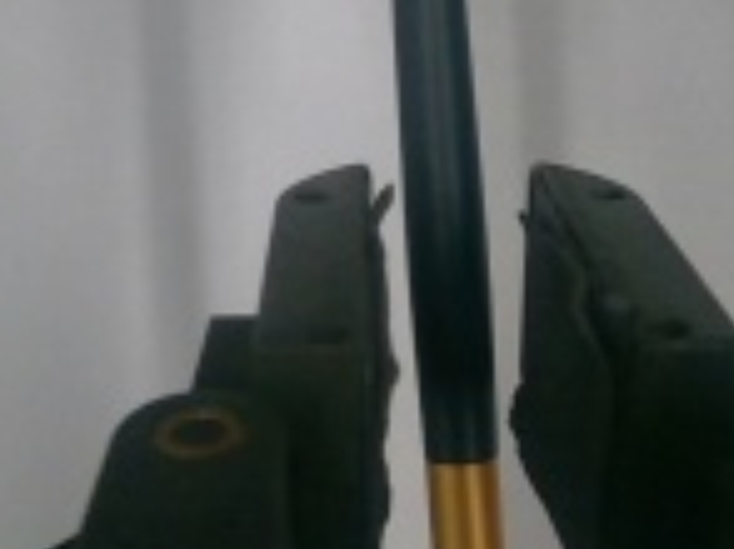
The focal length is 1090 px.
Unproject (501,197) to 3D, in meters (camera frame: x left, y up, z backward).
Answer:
(-0.023, 0.013, -0.185)

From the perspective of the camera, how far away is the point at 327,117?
0.18 metres

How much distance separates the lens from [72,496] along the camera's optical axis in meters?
0.19

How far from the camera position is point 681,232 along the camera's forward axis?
0.609 feet

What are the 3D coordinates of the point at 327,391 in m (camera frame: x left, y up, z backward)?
(0.003, -0.008, -0.074)

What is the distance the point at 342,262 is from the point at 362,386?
0.57 inches

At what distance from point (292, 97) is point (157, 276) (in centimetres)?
3.8

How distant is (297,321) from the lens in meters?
0.08

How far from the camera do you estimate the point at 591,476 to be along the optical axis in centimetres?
7.7

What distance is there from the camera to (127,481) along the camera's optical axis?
0.07 m

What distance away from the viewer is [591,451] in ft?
0.25

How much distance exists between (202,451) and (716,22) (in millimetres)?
143

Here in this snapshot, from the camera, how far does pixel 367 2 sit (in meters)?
0.18

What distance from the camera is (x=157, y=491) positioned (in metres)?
0.07

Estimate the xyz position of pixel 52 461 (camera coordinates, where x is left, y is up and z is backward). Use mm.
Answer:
(54, -32, -187)
